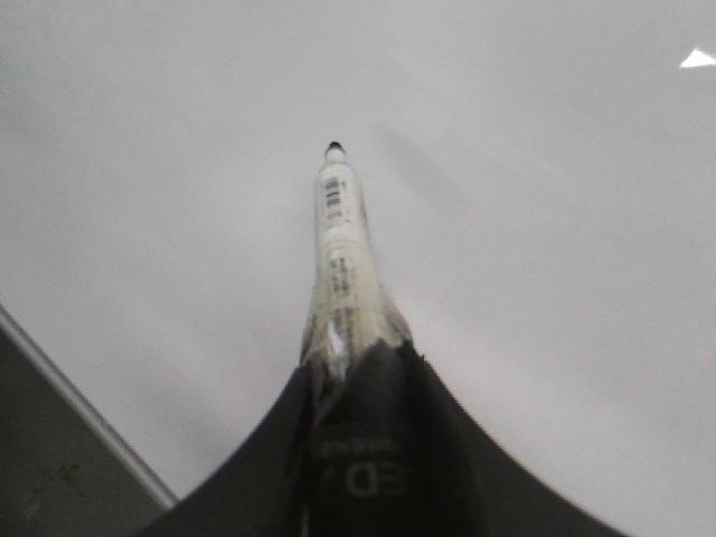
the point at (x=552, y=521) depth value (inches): 2.5
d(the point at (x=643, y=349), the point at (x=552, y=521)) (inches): 7.1
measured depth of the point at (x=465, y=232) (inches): 9.7
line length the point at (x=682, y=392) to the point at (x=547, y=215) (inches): 3.4
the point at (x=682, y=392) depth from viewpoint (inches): 8.4
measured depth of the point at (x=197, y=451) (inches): 13.7
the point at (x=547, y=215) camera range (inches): 9.2
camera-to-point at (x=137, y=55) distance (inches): 12.0
